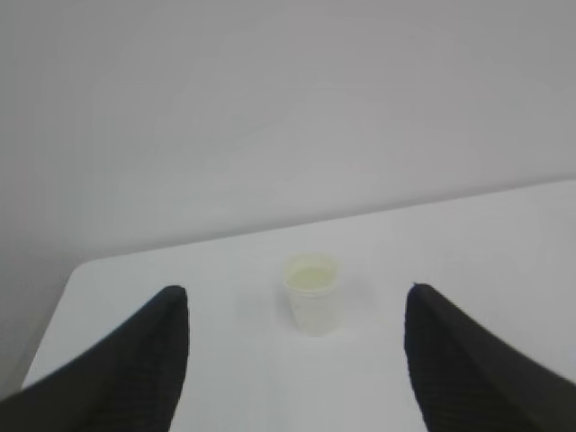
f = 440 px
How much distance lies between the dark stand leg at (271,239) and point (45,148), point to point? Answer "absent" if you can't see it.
absent
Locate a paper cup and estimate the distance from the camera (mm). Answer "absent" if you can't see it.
(312,293), 470 mm
